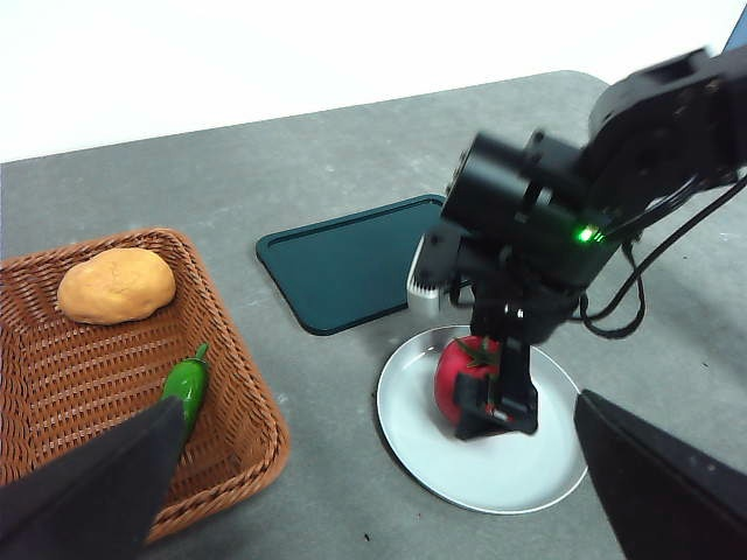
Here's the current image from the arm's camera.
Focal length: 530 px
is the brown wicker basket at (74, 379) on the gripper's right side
No
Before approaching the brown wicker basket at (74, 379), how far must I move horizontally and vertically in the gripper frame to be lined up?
Left: 10.2 inches, then down: 6.4 inches
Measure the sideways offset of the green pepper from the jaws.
Left: 6.1 inches
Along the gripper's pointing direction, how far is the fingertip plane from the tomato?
11.0 inches
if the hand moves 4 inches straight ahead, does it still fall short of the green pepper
Yes
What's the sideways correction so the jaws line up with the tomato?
Right: 2.7 inches
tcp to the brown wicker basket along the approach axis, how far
11.2 inches
